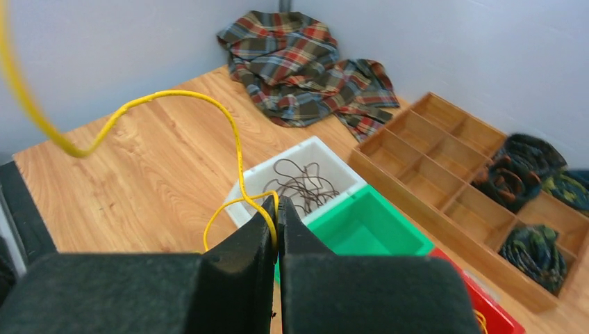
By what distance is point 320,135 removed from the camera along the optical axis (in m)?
0.608

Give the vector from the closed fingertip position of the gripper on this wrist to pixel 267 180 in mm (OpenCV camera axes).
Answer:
(-33, 4, 320)

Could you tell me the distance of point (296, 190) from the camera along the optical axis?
503 mm

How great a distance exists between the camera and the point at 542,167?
0.500m

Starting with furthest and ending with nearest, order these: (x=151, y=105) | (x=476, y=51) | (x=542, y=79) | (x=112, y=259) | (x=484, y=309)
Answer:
(x=151, y=105)
(x=476, y=51)
(x=542, y=79)
(x=484, y=309)
(x=112, y=259)

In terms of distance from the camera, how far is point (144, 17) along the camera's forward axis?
595 mm

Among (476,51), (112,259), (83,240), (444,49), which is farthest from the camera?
(444,49)

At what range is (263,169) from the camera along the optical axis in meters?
0.447

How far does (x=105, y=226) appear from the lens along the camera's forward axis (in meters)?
0.456

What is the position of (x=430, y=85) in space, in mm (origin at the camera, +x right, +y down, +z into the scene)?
(298, -170, 635)

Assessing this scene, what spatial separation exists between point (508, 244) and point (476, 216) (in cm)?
8.4

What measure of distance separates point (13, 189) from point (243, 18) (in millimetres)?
590

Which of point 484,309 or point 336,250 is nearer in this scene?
point 484,309

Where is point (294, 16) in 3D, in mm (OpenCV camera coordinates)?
(8, -384, 768)

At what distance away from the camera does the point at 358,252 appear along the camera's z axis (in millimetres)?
450

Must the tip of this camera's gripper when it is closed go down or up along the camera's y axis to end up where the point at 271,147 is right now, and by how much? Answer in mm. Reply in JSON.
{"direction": "up", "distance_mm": 53}

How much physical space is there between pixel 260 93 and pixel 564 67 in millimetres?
517

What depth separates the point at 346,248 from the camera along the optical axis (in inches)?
17.85

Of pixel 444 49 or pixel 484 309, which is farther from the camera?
pixel 444 49

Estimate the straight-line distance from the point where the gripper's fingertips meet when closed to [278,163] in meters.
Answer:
0.314

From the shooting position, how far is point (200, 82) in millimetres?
697

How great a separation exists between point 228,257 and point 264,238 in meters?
0.018

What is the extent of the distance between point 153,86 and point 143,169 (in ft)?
0.851

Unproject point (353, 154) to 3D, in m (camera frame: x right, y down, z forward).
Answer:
(0.109, -0.020, 0.525)

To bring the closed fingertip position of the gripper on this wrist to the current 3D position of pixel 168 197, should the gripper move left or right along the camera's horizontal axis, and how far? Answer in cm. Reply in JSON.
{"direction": "left", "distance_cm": 19.9}

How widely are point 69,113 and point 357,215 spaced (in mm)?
600

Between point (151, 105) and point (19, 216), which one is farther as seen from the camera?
point (151, 105)
